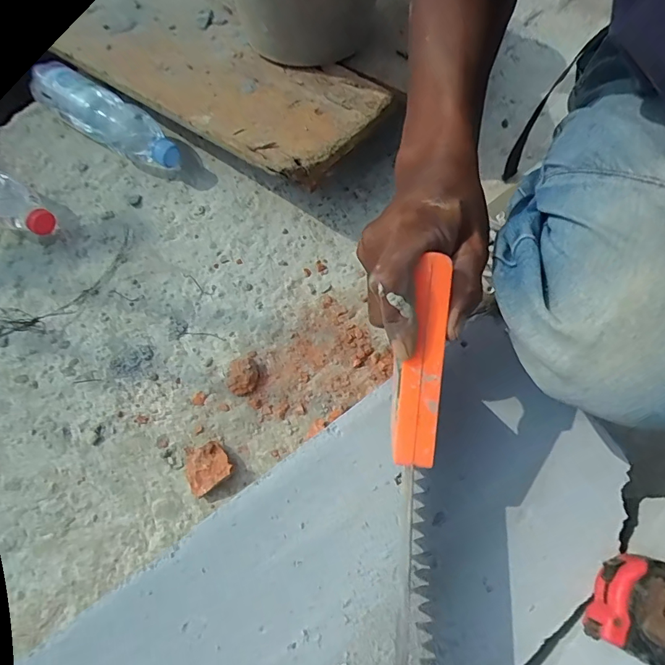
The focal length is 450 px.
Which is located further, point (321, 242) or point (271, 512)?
point (321, 242)

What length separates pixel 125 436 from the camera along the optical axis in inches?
19.54

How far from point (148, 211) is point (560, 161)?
508 millimetres

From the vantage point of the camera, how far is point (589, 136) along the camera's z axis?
0.897 feet

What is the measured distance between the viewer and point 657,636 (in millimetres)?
274

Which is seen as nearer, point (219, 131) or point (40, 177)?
point (219, 131)

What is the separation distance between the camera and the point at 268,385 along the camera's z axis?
0.52 metres

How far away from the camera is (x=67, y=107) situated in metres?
0.63

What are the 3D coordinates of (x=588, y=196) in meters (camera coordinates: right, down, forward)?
(0.134, -0.071, 0.238)

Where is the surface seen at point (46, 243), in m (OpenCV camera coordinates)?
(-0.370, -0.115, 0.587)

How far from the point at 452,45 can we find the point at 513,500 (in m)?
0.31

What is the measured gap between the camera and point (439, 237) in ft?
0.81

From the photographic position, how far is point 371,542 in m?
0.32

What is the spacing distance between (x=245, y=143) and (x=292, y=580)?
0.44 m

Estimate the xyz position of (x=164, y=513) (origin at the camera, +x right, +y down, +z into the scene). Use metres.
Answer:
(-0.172, 0.185, 0.466)

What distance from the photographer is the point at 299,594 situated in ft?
1.01

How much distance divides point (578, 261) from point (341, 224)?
1.307ft

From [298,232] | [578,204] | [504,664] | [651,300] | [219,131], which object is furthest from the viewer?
[298,232]

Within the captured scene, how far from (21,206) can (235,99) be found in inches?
11.84

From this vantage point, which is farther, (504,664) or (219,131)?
(219,131)

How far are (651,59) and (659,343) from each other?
141 millimetres

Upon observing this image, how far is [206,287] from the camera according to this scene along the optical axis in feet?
1.84

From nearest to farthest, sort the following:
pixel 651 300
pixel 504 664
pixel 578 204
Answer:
1. pixel 651 300
2. pixel 578 204
3. pixel 504 664
